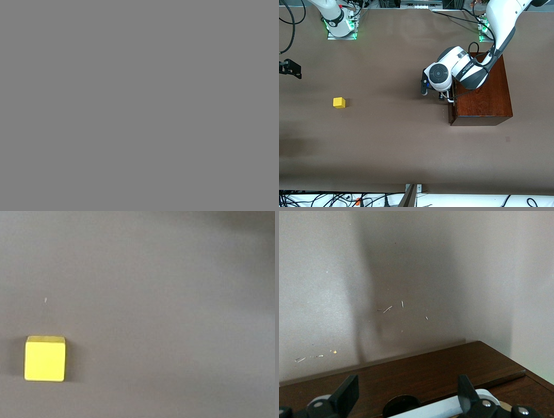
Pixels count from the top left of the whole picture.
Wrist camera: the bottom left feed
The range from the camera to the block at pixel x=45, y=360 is 50.3 cm.
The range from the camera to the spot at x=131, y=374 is 57.1 cm.
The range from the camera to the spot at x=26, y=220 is 52.6 cm.
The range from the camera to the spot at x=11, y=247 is 52.7 cm.
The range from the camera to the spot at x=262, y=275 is 58.2 cm.
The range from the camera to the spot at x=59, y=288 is 54.3 cm.
